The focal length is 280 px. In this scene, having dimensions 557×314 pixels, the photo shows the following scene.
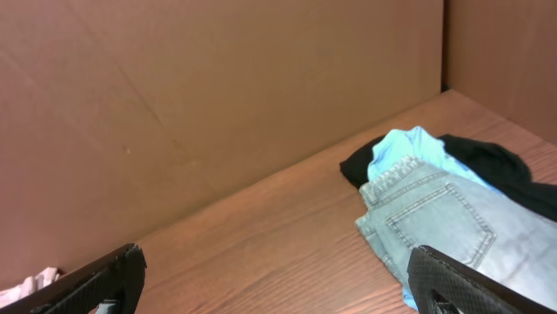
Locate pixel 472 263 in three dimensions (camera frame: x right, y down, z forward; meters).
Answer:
(0.294, 0.162, 0.419)

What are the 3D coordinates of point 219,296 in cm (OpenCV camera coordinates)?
(-11.4, 28.5, 57.2)

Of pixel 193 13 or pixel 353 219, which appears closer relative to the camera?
pixel 193 13

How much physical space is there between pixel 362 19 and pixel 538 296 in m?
0.540

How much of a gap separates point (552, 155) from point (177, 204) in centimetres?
81.9

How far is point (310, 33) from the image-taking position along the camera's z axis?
0.572 m

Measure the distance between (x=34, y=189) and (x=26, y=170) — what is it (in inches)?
2.10

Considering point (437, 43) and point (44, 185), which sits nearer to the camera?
point (44, 185)

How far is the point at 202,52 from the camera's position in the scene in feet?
1.761

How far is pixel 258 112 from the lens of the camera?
2.127ft

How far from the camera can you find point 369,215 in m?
0.549

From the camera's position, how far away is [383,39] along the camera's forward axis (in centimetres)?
62.5

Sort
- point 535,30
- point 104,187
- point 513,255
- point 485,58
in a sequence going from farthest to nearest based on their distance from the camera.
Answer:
point 104,187 → point 485,58 → point 535,30 → point 513,255

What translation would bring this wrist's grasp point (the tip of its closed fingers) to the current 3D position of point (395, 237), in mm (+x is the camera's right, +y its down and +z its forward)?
(209, 108, 397)

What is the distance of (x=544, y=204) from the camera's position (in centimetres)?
45.6

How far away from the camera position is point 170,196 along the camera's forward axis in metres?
0.721

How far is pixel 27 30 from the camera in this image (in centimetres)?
44.7

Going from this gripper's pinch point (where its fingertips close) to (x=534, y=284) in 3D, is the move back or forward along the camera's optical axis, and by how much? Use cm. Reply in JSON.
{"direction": "forward", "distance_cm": 28.1}

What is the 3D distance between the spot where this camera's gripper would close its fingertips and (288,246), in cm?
52.5

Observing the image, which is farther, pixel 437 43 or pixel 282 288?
pixel 437 43

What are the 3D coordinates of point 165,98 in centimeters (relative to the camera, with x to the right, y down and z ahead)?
(-22.3, -11.5, 57.1)

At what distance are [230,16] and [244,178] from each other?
0.394m

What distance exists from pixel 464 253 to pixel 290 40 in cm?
48.3

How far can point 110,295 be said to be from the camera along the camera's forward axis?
7.7 centimetres

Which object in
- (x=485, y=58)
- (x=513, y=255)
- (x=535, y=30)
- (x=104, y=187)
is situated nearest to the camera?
(x=513, y=255)

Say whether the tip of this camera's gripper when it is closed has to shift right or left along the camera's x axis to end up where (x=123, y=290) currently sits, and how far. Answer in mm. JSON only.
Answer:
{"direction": "left", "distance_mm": 45}

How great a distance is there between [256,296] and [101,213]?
44.2 centimetres
